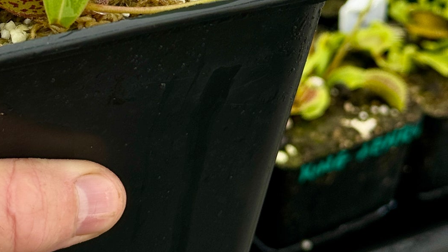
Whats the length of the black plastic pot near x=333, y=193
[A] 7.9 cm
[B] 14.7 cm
A

